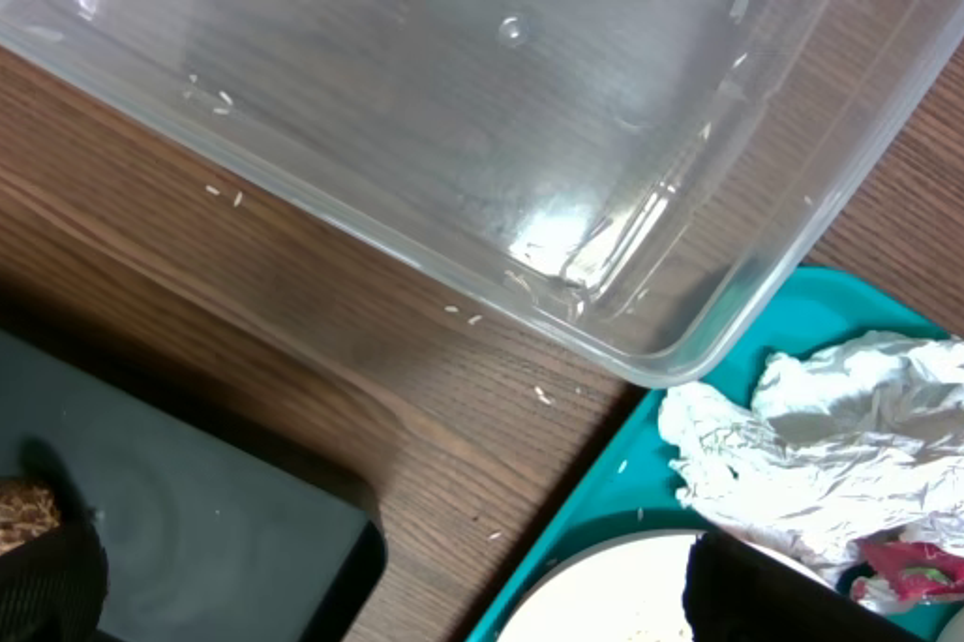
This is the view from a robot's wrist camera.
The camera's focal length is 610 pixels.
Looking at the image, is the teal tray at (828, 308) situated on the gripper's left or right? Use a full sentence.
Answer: Measured against the claw, the teal tray at (828, 308) lies right.
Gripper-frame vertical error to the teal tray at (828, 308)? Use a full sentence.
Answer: The gripper's vertical error to the teal tray at (828, 308), expressed in its own frame, is 3.2 cm down.
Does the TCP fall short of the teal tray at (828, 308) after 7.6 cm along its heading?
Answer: Yep
